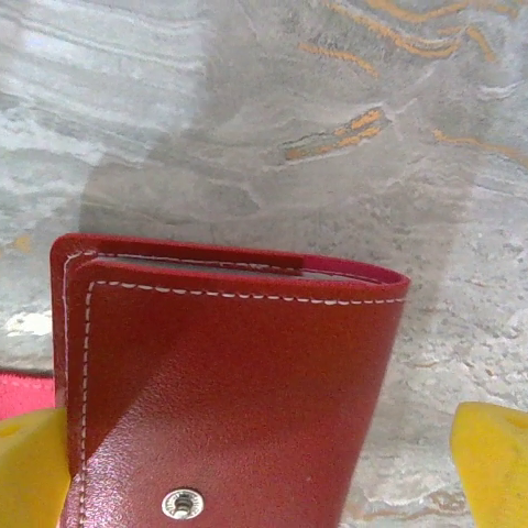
Give the horizontal offset in the image from the fingertips to the card holder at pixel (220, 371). Measure in cm.
0.9 centimetres to the left
